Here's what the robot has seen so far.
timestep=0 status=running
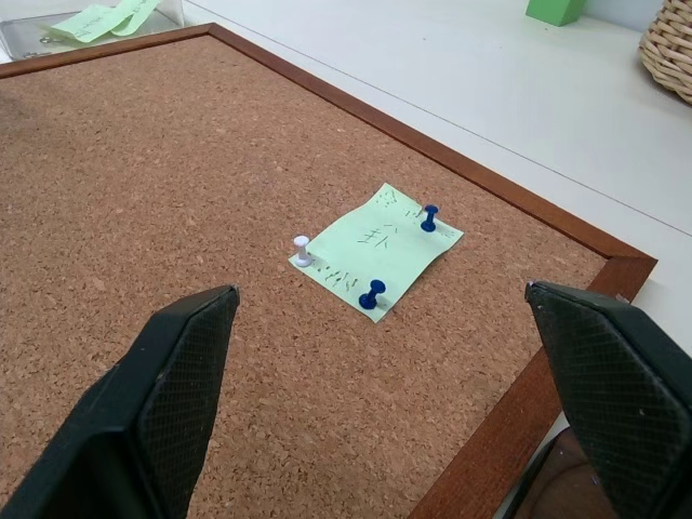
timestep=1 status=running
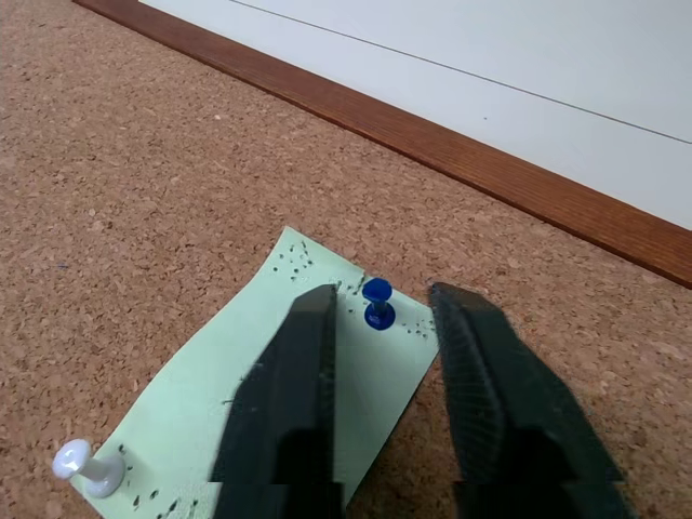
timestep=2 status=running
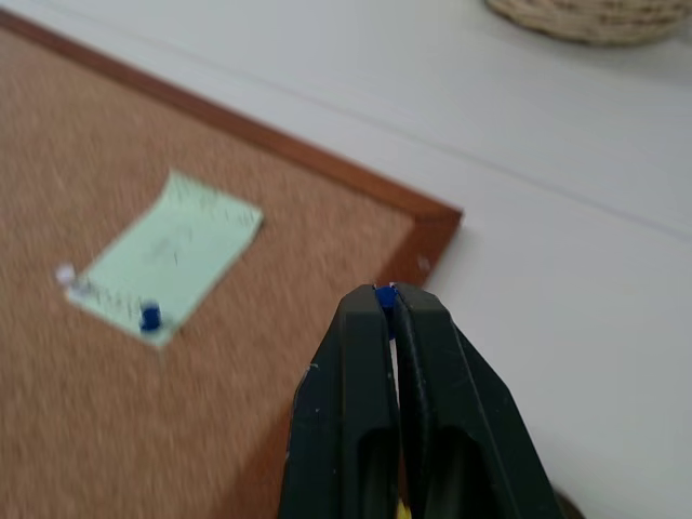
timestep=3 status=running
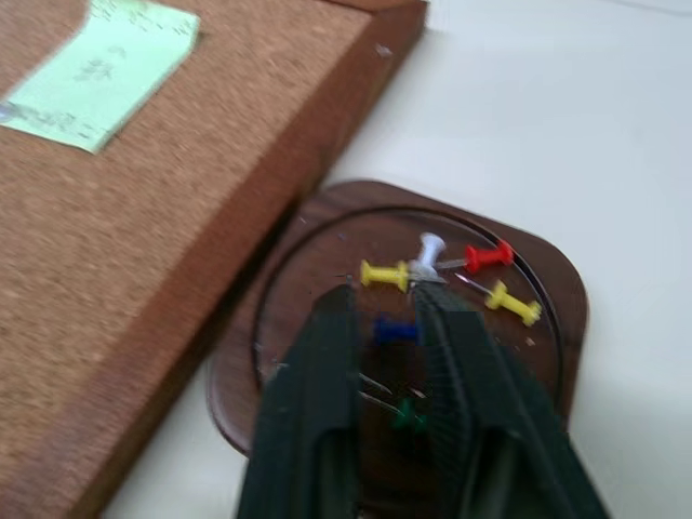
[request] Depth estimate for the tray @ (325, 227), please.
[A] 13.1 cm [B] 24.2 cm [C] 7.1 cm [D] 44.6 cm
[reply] A
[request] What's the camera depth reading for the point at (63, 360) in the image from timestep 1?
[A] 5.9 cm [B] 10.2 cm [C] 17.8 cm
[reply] B
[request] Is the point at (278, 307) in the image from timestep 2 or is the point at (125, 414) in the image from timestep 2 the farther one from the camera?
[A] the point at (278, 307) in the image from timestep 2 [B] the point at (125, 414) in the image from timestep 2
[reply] A
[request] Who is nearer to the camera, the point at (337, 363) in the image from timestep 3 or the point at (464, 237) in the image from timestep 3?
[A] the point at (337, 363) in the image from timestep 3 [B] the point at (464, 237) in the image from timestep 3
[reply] A
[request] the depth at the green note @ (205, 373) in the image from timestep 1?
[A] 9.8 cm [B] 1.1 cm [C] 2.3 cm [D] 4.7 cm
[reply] A
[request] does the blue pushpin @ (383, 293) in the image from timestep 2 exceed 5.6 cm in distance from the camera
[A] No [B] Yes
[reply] B
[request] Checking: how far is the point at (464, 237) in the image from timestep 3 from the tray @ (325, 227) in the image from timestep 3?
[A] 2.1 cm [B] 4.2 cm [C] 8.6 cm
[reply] B
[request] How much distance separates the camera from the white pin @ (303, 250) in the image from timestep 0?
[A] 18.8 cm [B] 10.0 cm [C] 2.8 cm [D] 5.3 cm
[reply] A
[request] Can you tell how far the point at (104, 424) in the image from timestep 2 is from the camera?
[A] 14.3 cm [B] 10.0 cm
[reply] A
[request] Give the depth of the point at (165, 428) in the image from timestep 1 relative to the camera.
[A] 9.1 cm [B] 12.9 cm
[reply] A
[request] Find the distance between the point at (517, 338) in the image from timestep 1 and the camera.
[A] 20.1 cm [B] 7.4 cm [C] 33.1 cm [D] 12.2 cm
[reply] B
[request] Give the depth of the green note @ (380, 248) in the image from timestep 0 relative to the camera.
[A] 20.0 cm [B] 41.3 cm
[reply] A
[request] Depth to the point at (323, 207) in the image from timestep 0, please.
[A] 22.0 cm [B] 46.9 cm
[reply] A
